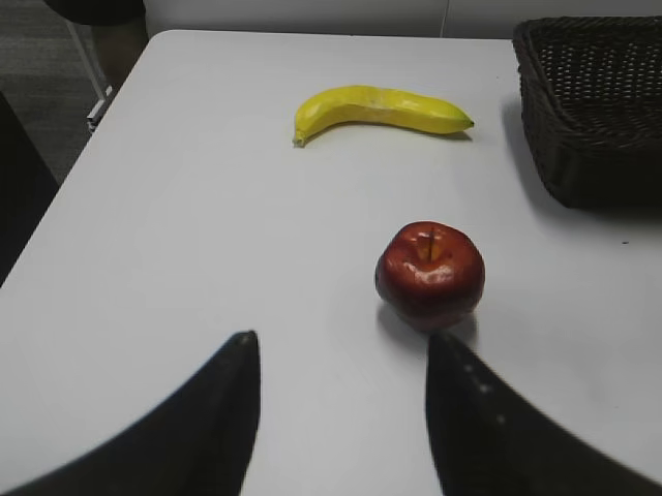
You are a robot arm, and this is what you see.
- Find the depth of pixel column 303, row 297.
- ~38.9 cm
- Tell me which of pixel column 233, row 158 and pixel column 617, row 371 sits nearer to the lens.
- Pixel column 617, row 371
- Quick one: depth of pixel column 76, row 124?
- ~169.6 cm
